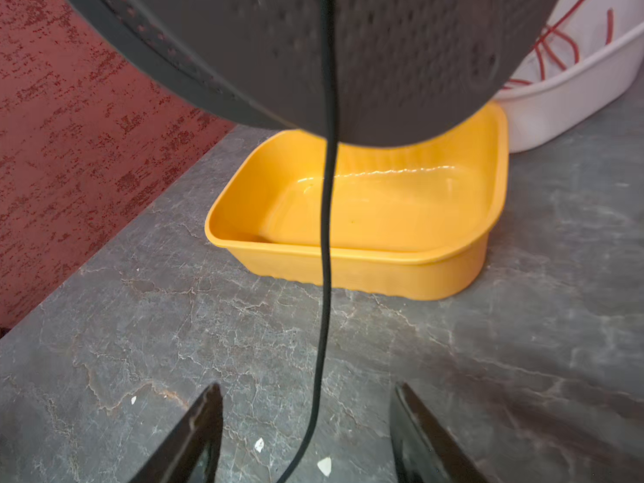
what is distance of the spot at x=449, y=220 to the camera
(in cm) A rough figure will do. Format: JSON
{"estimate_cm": 25}
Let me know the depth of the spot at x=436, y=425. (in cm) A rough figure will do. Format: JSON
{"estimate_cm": 8}
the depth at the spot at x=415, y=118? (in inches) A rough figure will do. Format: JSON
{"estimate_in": 4}
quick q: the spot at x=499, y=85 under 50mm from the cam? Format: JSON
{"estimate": false}
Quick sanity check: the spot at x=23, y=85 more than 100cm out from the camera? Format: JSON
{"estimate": false}
